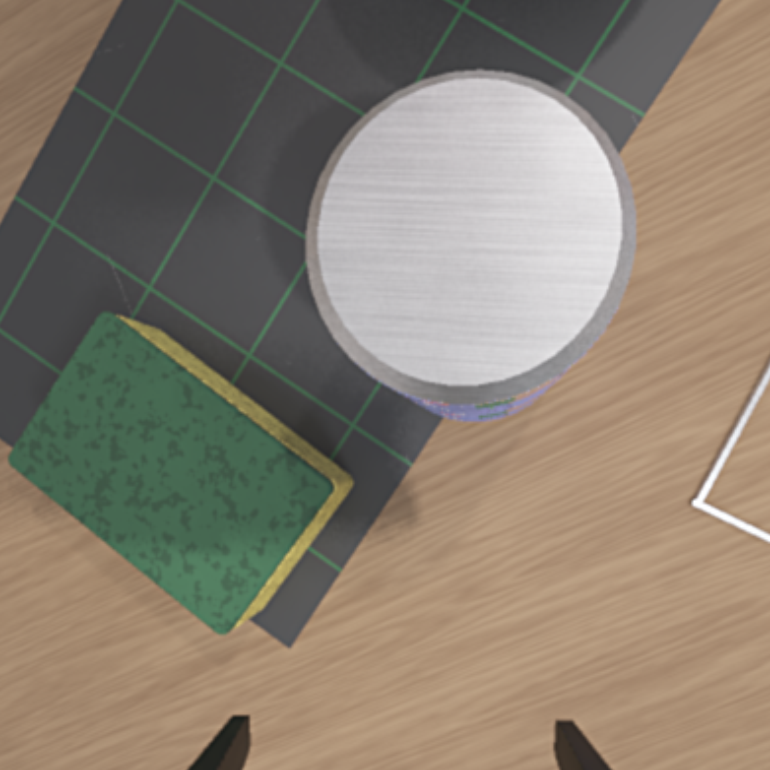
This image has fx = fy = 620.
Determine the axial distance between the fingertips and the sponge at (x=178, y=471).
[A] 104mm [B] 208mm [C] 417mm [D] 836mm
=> [A] 104mm
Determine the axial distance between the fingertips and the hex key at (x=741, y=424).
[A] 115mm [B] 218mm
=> [A] 115mm
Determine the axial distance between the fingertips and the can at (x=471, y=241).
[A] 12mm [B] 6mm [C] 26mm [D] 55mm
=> [C] 26mm
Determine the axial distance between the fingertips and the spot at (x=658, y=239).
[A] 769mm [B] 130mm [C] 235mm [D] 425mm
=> [B] 130mm
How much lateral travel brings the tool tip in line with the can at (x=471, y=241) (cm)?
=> right by 1.5cm
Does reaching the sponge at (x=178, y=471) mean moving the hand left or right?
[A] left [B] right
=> [A] left
